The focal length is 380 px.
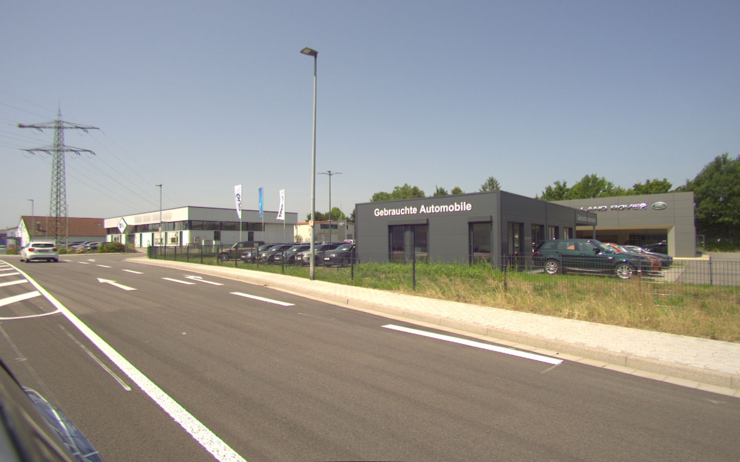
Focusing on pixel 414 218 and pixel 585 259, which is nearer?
pixel 585 259

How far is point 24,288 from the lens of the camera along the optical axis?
43.0 feet

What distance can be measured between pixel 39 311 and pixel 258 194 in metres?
38.3

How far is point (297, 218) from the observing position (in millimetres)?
76655

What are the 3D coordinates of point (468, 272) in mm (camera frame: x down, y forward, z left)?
(2008, 18372, -4965)

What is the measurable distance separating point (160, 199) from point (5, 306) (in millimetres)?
35614

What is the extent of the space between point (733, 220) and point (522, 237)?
6678cm

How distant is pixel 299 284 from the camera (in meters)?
14.0

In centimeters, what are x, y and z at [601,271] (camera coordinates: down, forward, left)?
(180, 1705, -1052)

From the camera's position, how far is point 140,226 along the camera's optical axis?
73900 millimetres

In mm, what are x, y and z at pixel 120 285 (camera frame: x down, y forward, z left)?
(2006, 14163, 9000)

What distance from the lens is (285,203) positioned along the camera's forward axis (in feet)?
155

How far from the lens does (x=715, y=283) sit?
1689 cm

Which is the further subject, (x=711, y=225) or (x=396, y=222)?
(x=711, y=225)

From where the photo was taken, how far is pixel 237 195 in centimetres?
4319

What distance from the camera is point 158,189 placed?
41563 mm

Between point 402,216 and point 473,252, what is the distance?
474 centimetres

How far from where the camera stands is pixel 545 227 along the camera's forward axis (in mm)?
23882

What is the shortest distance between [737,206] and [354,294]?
8094 centimetres

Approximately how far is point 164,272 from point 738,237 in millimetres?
87644

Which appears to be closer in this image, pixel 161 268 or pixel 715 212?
pixel 161 268

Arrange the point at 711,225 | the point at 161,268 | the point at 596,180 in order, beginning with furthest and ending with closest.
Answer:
1. the point at 596,180
2. the point at 711,225
3. the point at 161,268

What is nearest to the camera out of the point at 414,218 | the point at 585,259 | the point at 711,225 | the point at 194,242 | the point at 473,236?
the point at 585,259
